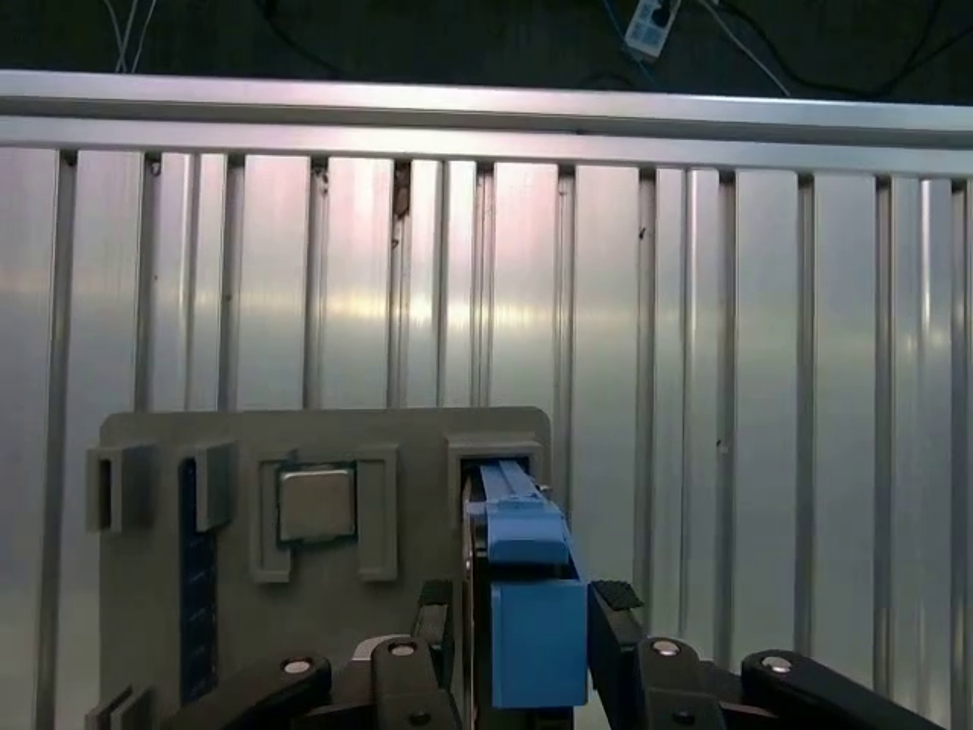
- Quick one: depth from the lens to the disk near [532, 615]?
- 12.6 cm.
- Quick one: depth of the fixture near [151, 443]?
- 27.3 cm.
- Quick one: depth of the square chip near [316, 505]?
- 26.7 cm.
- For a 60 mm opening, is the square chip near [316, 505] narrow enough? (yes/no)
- Yes.
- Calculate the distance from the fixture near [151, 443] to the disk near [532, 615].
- 22.0 cm.
